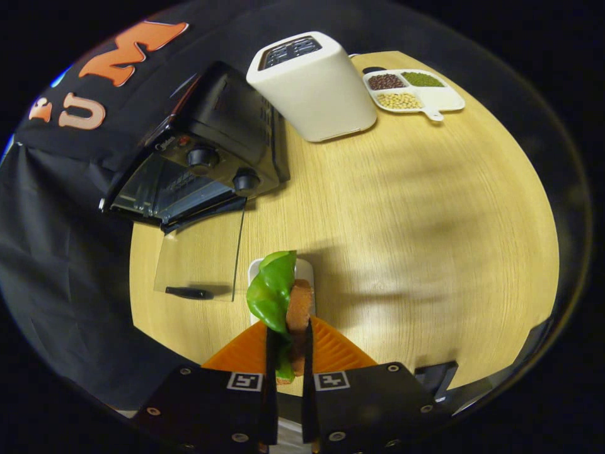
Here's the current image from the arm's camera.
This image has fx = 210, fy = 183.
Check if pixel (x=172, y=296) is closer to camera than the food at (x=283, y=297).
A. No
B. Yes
A. No
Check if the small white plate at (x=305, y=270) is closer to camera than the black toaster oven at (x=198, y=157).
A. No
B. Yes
A. No
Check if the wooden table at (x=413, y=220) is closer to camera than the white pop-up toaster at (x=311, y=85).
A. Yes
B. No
B. No
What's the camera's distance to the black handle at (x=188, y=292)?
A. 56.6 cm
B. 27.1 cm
B. 27.1 cm
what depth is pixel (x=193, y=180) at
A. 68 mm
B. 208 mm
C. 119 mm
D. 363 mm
D. 363 mm
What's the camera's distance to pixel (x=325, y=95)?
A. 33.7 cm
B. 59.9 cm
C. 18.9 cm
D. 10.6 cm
C. 18.9 cm
